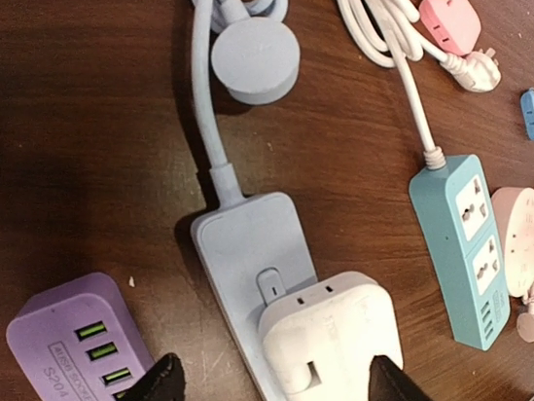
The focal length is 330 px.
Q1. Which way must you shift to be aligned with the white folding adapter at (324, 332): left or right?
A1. right

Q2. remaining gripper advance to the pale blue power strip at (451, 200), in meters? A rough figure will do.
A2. 0.10 m

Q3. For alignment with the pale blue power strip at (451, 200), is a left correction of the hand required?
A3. nope

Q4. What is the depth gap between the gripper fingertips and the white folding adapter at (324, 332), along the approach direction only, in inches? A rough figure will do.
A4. 1 in

